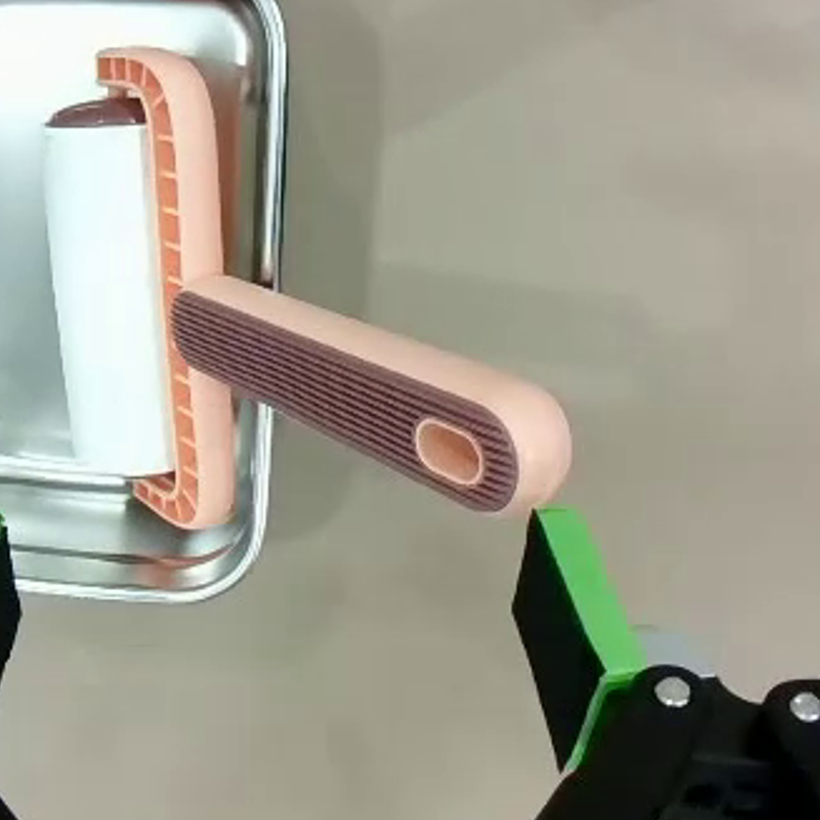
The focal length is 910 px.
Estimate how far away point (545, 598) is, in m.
0.121
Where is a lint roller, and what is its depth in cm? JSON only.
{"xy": [472, 432], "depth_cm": 15.7}
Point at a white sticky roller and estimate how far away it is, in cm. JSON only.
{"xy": [99, 156], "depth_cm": 23.1}
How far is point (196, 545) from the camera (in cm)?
26.4
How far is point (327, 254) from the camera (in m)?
0.283
